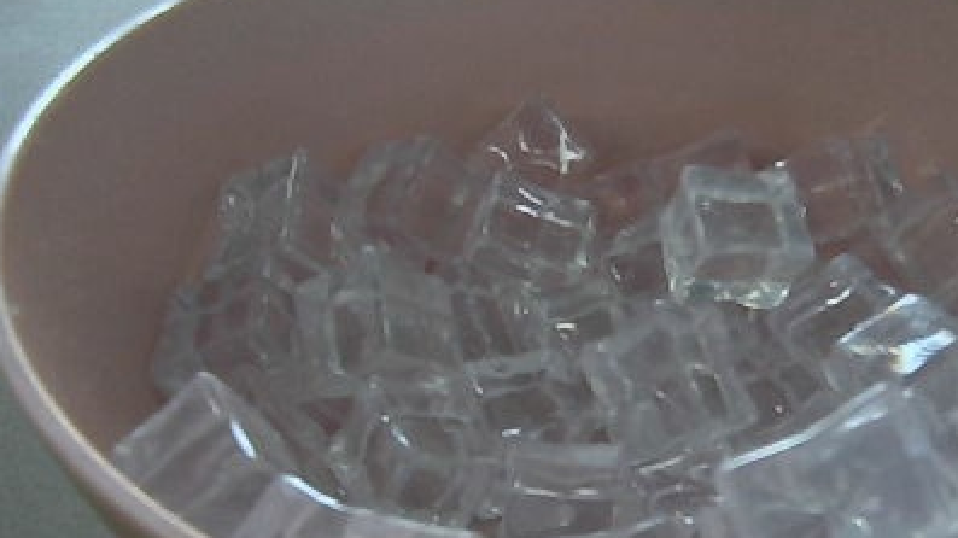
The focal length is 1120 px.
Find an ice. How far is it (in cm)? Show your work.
Pixel: (739, 247)
Edges: (661, 235), (808, 240)
Apparent span = √((808 − 661)² + (240 − 235)²) = 147 px
Physical span ≈ 3.1 cm
Depth = focal length × physical span / apparent span = 1120 × 3.1 / 147 = 23.6 cm
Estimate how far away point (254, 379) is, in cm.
19.3
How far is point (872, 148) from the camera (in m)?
0.250
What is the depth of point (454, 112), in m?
0.245
